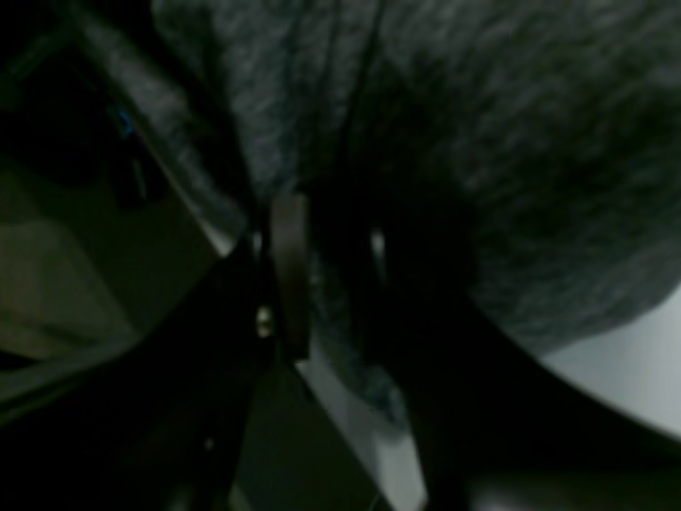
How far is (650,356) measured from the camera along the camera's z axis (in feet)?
0.35

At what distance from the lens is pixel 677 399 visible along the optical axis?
10.7 centimetres

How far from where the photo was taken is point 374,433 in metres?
0.11

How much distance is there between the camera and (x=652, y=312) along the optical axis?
0.11m

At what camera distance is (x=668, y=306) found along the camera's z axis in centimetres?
10.7
